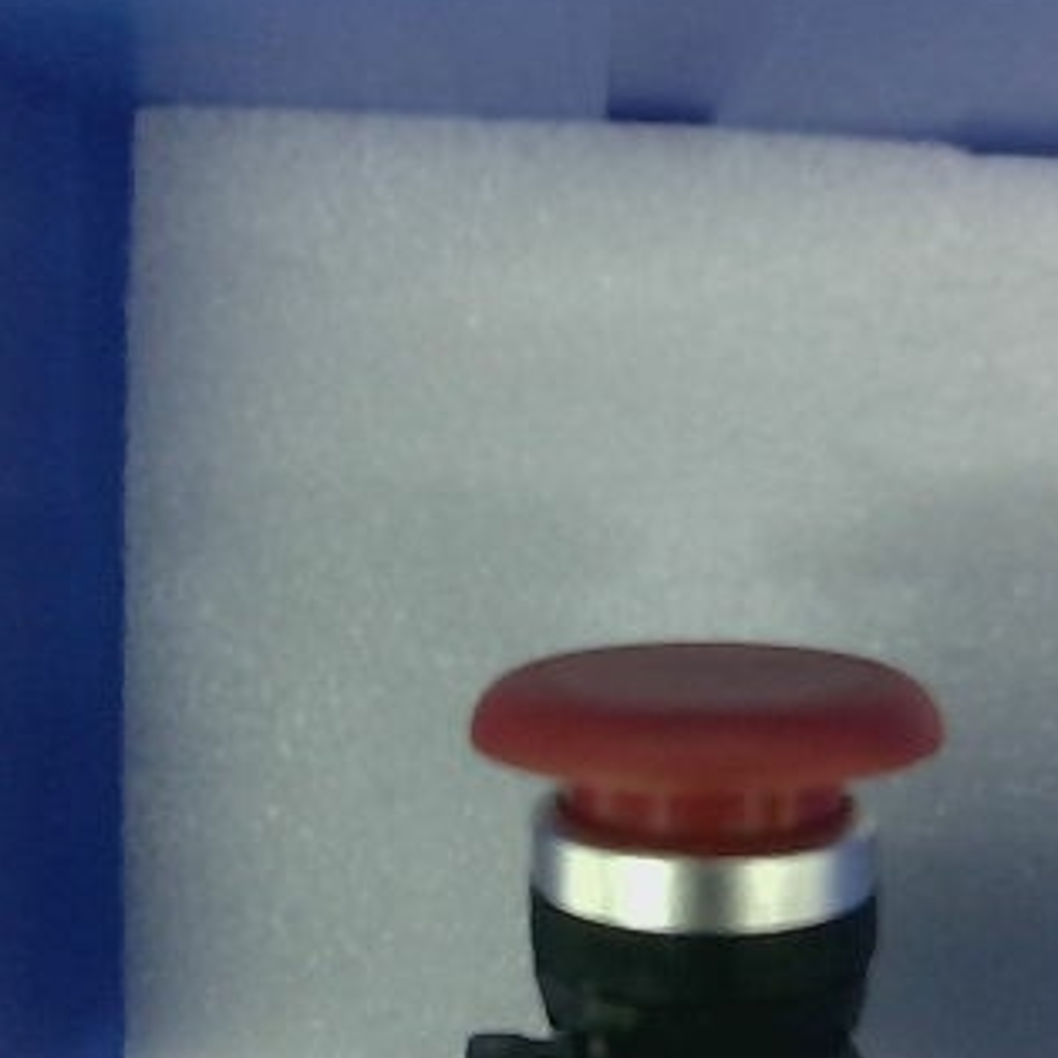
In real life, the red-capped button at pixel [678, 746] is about 3.8 centimeters long.
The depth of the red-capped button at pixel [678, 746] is 12.3 centimeters.
